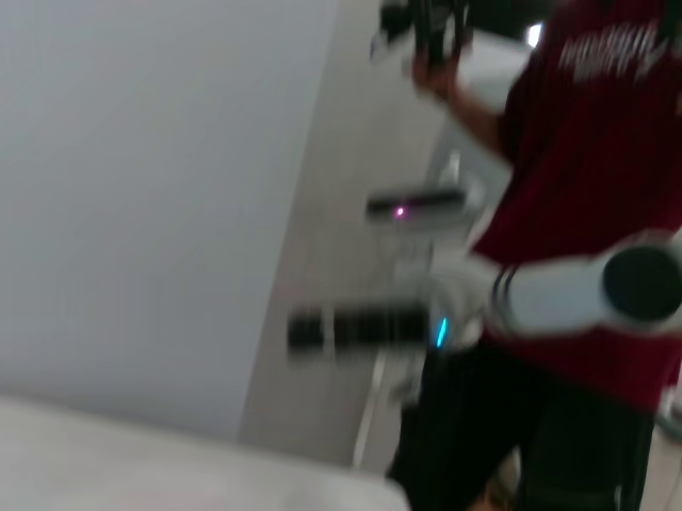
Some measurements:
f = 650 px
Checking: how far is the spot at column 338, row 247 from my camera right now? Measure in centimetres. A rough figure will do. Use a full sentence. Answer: The spot at column 338, row 247 appears at a camera distance of 193 centimetres.
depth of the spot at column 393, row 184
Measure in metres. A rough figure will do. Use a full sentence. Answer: Seen from the camera, the spot at column 393, row 184 lies at a depth of 1.96 metres.
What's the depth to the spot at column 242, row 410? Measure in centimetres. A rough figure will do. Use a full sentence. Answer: The estimated depth of the spot at column 242, row 410 from the camera is 85 centimetres.
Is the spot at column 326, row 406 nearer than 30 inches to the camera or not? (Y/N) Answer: N
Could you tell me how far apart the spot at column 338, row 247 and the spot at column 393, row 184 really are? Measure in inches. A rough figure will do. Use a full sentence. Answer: distance from the spot at column 338, row 247 to the spot at column 393, row 184 is roughly 10 inches
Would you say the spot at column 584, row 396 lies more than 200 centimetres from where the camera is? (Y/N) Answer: N
